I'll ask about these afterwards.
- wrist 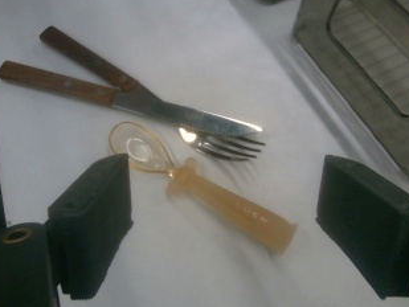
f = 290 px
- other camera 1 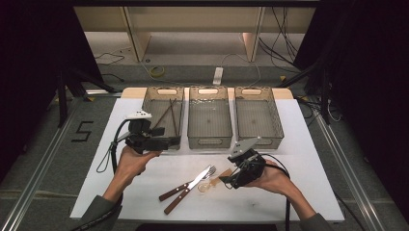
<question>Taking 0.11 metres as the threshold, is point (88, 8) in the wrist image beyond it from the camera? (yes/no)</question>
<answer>yes</answer>
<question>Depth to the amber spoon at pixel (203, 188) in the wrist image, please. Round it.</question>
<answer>0.18 metres</answer>
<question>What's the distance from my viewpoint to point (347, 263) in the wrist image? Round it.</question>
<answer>0.17 metres</answer>
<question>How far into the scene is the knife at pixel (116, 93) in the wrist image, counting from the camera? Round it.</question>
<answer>0.21 metres</answer>
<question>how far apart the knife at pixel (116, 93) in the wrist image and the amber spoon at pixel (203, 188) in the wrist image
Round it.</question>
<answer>0.09 metres</answer>
